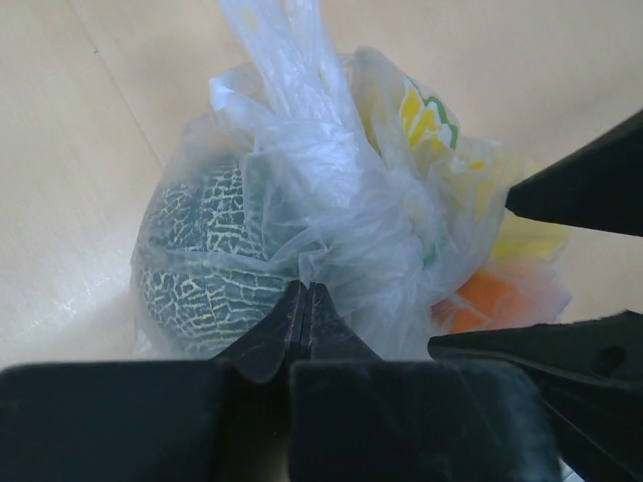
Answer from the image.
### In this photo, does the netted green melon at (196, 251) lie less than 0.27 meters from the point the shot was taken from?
Yes.

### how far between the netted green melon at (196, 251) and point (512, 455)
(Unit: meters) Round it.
0.14 meters.

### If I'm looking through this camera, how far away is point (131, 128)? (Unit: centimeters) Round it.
25 centimeters.

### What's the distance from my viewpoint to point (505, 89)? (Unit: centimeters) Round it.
31 centimeters.

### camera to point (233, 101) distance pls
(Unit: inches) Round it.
7 inches.

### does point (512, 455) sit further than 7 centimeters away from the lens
No.

